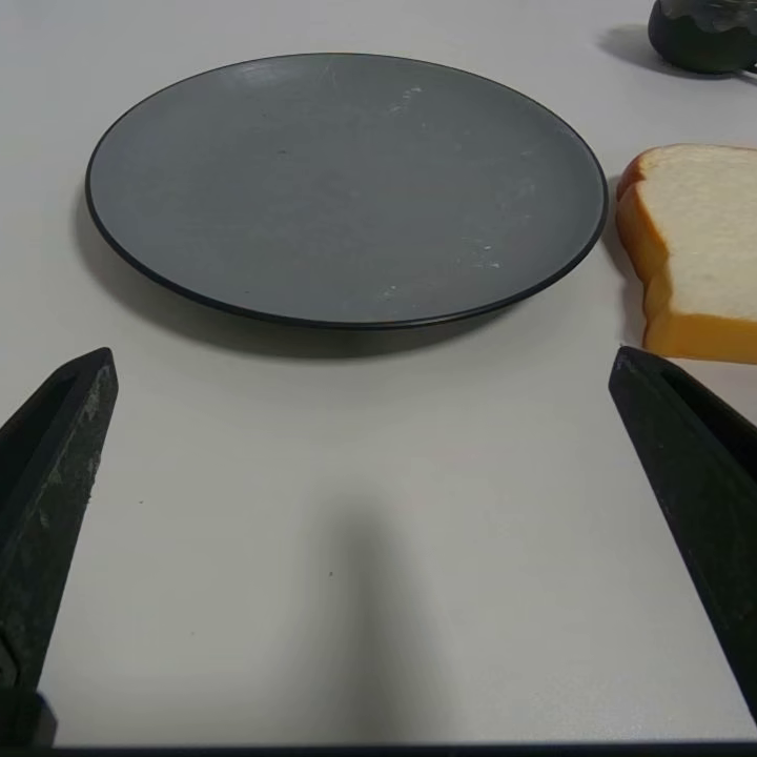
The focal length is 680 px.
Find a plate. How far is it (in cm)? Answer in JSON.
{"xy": [340, 190], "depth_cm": 31.4}
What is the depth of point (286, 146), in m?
0.338
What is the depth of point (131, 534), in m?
0.204
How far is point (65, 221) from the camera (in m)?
0.311
